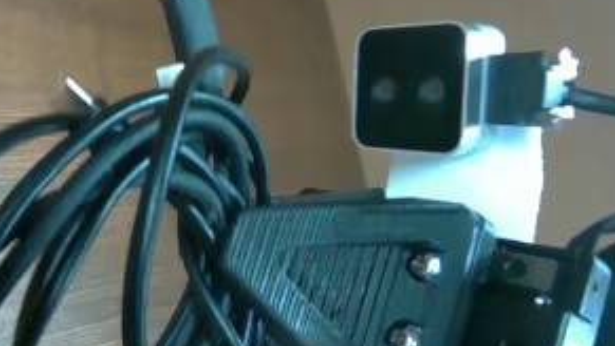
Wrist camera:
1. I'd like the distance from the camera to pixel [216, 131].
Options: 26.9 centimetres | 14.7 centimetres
14.7 centimetres
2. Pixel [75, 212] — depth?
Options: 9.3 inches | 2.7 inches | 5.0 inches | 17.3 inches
5.0 inches
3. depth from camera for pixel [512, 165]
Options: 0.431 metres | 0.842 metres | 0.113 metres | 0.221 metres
0.221 metres
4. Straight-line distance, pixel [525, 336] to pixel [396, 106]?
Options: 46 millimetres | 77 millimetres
77 millimetres
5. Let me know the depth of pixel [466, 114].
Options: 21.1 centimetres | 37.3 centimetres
21.1 centimetres
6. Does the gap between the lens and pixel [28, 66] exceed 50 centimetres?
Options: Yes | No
No
